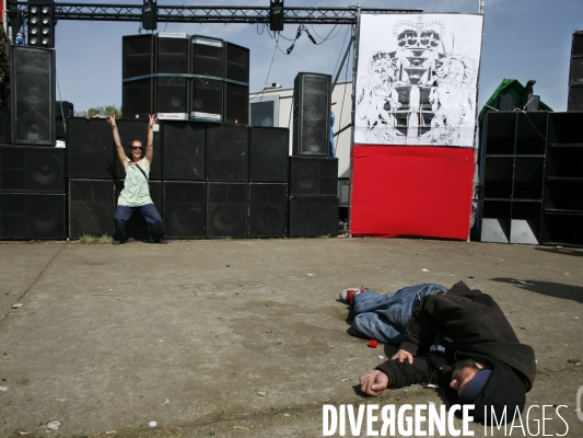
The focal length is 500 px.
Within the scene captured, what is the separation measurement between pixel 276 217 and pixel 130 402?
6.49 meters

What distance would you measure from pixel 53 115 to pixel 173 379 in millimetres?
6508

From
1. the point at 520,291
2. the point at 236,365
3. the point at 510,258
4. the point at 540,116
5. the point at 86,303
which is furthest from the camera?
the point at 540,116

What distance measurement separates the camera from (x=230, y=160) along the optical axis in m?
8.48

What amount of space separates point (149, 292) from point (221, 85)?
4.93 meters

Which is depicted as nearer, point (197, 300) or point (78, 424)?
point (78, 424)

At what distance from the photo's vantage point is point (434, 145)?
9.17 m

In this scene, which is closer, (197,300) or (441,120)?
(197,300)

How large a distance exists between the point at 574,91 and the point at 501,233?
110 inches

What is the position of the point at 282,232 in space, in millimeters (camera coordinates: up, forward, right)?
(-239, 8796, -155)

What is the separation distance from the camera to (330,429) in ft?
7.23

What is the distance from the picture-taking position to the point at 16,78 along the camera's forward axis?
755 centimetres

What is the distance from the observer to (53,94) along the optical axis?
7.78m

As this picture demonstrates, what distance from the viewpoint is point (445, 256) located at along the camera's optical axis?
7.15 meters

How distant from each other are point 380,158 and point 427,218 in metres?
1.39

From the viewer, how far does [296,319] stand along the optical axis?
375 cm

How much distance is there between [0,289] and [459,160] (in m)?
7.59

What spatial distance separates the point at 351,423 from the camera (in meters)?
2.26

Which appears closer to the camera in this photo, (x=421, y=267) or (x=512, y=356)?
(x=512, y=356)

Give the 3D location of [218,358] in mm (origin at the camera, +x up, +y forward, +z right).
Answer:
(-811, 2914, -427)

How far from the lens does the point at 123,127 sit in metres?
7.93

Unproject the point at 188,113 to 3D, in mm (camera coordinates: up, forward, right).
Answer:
(1722, 8163, -1678)

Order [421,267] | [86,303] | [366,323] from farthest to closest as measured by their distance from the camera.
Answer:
[421,267], [86,303], [366,323]
